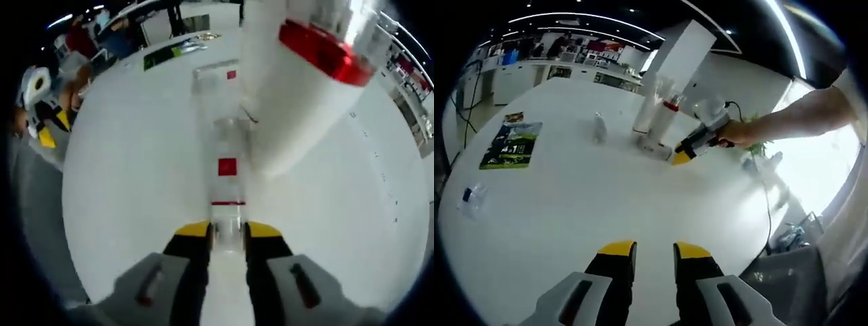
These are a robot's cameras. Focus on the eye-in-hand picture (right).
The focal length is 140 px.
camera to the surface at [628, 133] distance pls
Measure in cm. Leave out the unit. 39.4
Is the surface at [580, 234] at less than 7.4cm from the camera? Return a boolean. false
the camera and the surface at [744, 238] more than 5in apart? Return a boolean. true
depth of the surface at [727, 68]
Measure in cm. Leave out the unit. 216.9
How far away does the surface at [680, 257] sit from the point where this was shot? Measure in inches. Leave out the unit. 3.2
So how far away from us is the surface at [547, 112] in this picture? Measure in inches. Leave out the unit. 11.3
